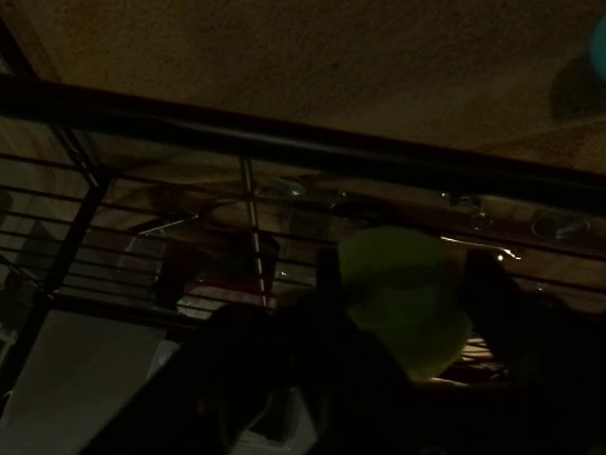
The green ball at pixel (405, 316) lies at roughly 15.5 centimeters from the camera.
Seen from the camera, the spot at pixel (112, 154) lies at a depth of 43.1 centimeters.
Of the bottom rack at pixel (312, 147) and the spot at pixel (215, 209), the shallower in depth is the bottom rack at pixel (312, 147).
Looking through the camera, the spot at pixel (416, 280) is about 15.8 centimeters away.
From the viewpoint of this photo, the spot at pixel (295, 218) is 45.9 centimeters away.
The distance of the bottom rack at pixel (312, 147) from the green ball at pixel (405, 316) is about 6.3 centimeters.
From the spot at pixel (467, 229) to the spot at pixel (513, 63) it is 19.7 centimeters.
